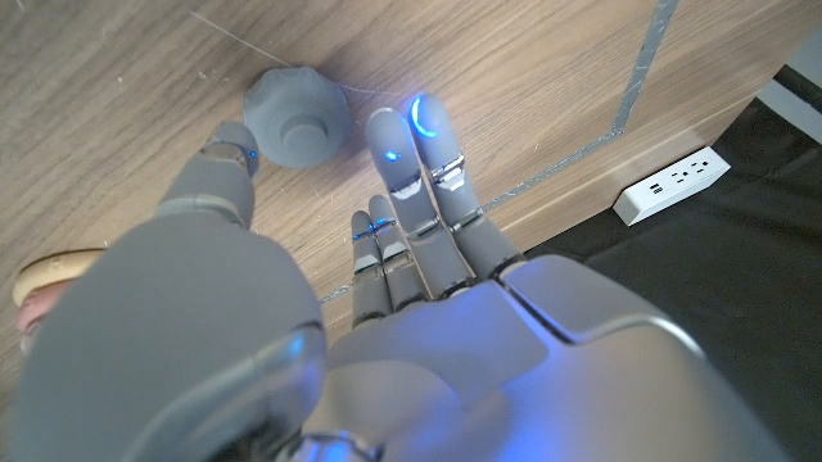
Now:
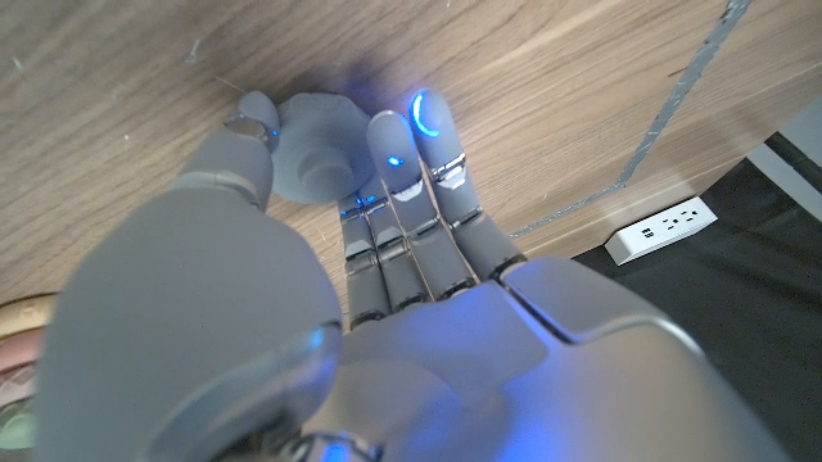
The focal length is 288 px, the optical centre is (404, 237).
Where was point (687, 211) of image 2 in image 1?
[698, 162]
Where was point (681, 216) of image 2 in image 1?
[691, 168]
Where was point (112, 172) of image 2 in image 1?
[112, 118]
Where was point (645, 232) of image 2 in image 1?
[653, 188]
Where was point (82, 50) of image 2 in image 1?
out of view
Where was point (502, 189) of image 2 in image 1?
[489, 137]
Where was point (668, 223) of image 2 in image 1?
[677, 177]
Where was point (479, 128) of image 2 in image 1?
[453, 65]
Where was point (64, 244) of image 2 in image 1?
[80, 196]
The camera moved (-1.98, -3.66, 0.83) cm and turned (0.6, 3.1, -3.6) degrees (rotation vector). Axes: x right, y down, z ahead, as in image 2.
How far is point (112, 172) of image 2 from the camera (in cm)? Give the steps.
Same point in image 1: (112, 118)
Lens distortion: small, but non-square pixels can throw off triangulation
Estimated depth ≈ 13.0 cm
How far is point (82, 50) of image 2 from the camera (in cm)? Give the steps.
Same point in image 1: out of view, so can't triangulate
Estimated depth ≈ 9.4 cm
